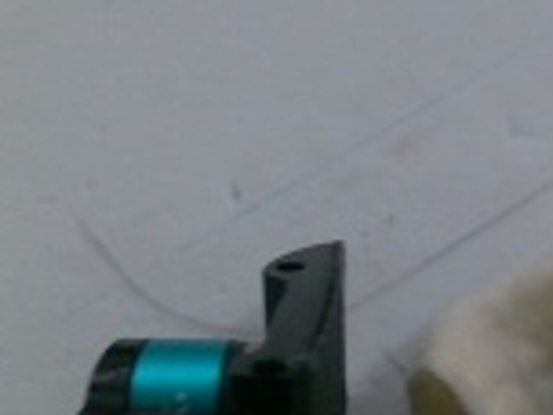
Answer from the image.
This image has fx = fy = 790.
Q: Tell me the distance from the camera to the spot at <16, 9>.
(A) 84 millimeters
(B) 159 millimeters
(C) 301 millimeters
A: B
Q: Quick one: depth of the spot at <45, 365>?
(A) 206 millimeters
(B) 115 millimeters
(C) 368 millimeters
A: B
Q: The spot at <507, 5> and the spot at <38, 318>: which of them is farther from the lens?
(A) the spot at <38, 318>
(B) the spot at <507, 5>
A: B
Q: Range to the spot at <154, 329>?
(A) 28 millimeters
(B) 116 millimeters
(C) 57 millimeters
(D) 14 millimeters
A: B
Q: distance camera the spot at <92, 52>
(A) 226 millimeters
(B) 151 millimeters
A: B
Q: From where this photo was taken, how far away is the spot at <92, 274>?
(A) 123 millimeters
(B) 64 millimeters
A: A
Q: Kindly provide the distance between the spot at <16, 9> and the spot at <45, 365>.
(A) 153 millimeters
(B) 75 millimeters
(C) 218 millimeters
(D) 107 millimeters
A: B
